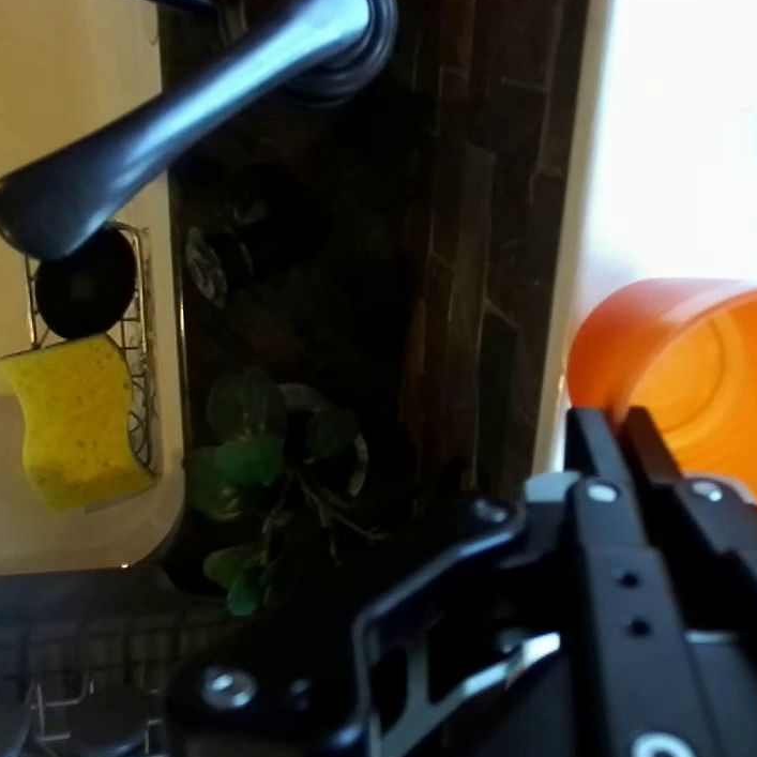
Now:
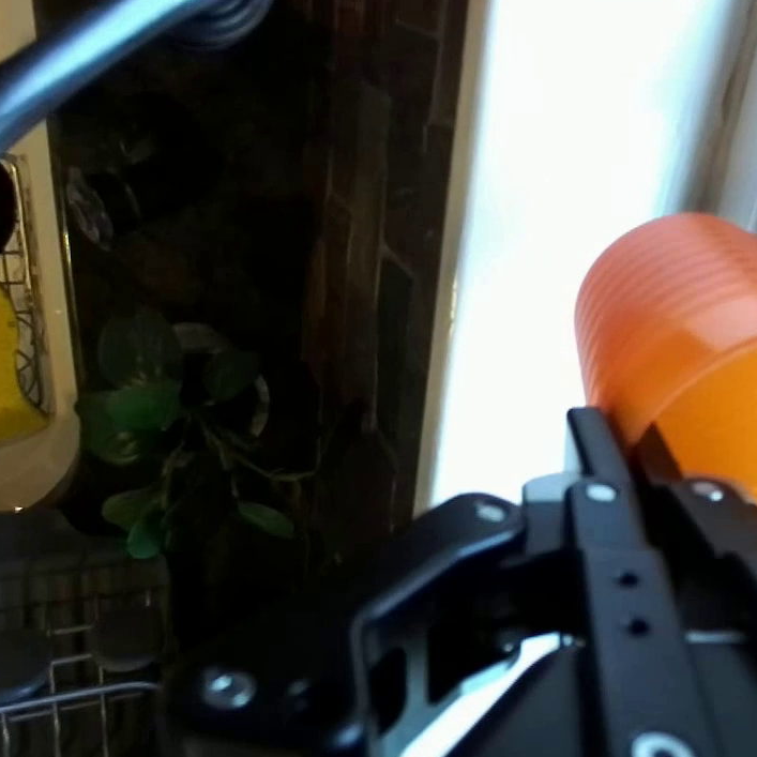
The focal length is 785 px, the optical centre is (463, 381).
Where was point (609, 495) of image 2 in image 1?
on the gripper
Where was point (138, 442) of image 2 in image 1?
[241, 499]
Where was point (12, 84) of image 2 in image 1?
[149, 126]
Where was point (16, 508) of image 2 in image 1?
[122, 564]
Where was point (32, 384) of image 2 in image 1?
[142, 445]
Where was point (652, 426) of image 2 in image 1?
moved
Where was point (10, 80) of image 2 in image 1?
[147, 123]
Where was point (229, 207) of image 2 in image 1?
[333, 270]
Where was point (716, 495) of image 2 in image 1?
on the gripper
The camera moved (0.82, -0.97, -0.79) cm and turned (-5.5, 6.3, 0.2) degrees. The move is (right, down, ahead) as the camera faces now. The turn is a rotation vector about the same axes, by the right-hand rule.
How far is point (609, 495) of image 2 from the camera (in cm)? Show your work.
In image 1: it moves with the camera, so can't triangulate
Depth ≈ 12.8 cm
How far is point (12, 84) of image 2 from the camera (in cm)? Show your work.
In image 1: (149, 126)
Lens distortion: small
With the camera's turn undone = (149, 126) rotated by (5.5, -6.3, -0.2) degrees = (28, 24)
Shift in y = 24 - 84 = -60 px
Pixels from centre = 24 - 381 = -357 px
Depth = (focal length * move down - pixels from centre * move ahead) / shift = (785 * (-0.97) - (-357) * (-0.79)) / (-60) = (-761.45 - 282.03) / (-60) = -1043.48 / (-60) = 17.4 cm
